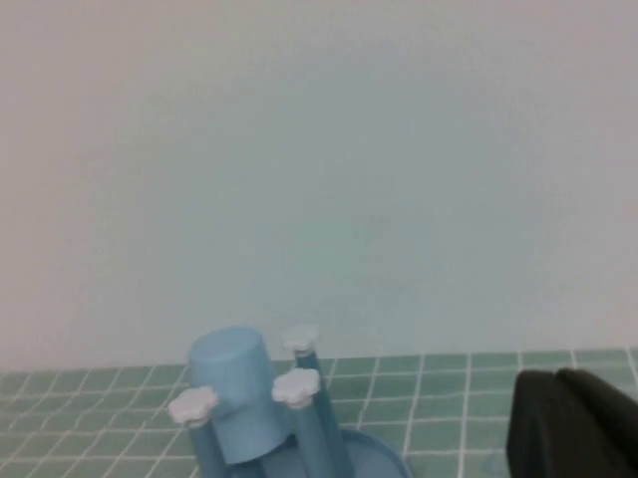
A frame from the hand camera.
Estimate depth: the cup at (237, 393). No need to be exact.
37 centimetres
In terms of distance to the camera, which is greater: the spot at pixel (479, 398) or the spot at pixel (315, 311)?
The spot at pixel (315, 311)
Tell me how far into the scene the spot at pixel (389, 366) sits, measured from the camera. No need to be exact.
57 centimetres
